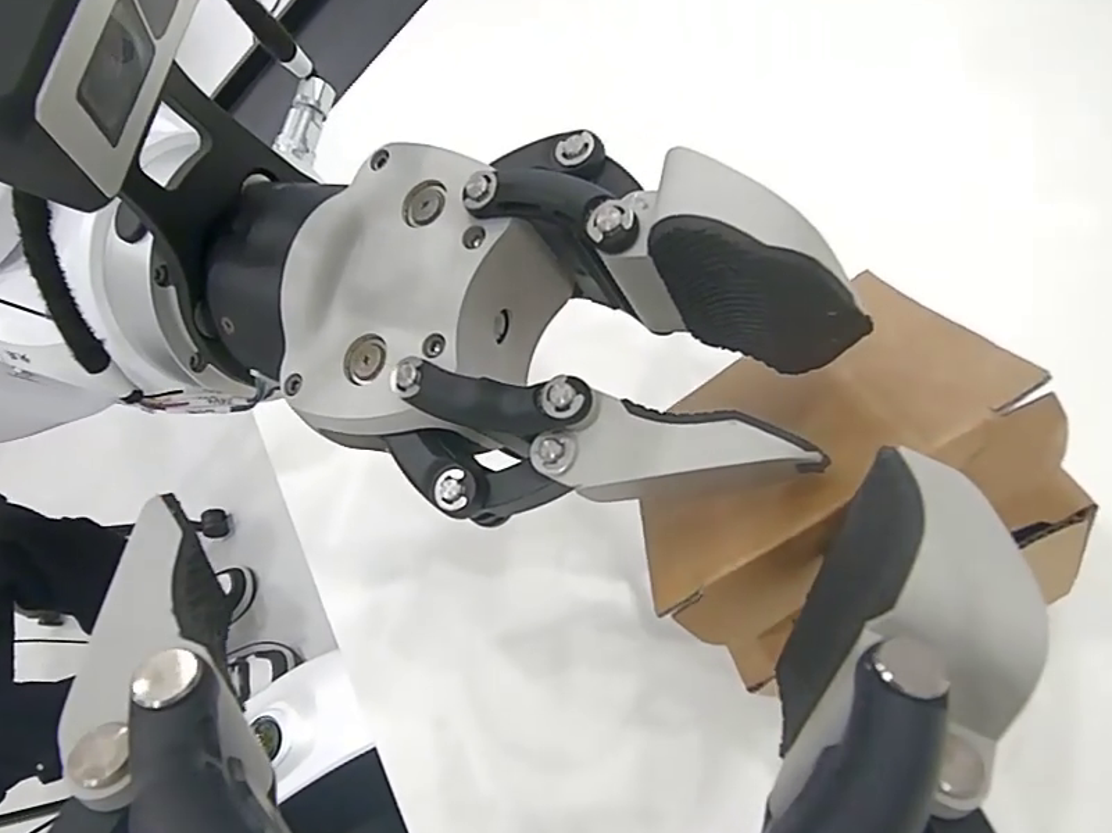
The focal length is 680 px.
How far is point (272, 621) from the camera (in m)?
1.081
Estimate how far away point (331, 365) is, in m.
0.160
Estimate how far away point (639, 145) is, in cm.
34.5
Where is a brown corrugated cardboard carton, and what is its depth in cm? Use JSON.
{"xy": [736, 561], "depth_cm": 15.0}
